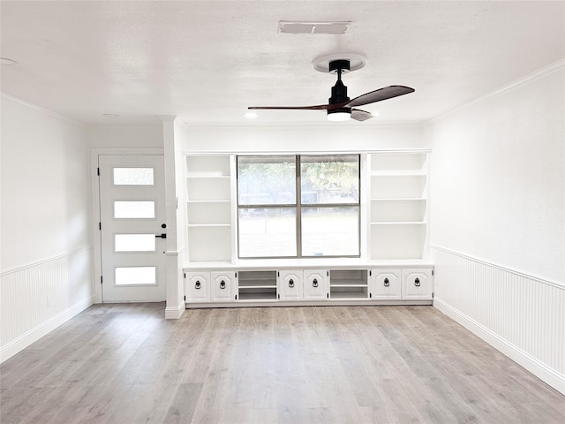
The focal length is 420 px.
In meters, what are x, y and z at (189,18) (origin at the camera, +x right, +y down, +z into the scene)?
(-0.49, -1.02, 2.22)

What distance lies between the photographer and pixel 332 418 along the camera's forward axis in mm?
2807

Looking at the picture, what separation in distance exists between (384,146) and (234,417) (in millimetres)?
4136

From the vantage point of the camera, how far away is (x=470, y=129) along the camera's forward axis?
4.55 meters

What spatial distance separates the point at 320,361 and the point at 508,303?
181 cm

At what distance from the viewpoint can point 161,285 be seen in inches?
233

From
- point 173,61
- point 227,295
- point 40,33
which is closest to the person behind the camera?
point 40,33

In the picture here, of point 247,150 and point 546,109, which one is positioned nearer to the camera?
point 546,109

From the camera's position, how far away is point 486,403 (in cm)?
299

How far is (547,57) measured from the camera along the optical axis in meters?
3.01

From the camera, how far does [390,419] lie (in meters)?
2.79

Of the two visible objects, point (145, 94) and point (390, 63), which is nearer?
point (390, 63)

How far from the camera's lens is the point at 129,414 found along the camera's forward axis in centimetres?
289

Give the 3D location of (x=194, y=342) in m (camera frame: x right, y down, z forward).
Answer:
(-0.90, 1.34, 4.32)

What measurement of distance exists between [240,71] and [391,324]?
3275 millimetres

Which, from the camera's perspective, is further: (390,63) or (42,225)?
(42,225)

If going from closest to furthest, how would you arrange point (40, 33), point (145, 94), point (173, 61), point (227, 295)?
1. point (40, 33)
2. point (173, 61)
3. point (145, 94)
4. point (227, 295)

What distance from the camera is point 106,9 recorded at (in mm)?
2104

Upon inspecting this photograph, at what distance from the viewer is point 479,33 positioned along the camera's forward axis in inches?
97.6

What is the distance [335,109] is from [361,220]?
3.27m

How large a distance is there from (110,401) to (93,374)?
576 mm

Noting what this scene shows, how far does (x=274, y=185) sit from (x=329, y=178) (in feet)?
2.62

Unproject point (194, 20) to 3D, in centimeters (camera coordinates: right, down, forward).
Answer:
(-47, -102, 225)
